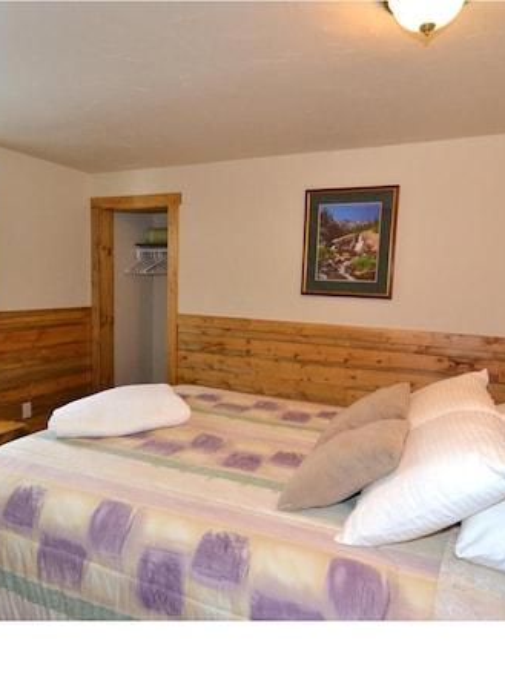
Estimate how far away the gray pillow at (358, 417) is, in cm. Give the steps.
Edges: (316, 446), (409, 383)
True size: about 44.1 cm
Size in pixels = sqrt((409 - 316)^2 + (446 - 383)^2) = 112 px
Focal length: about 430 px
Distance = focal length * true size / size in pixels = 430 * 44.1 / 112 = 169.3 cm
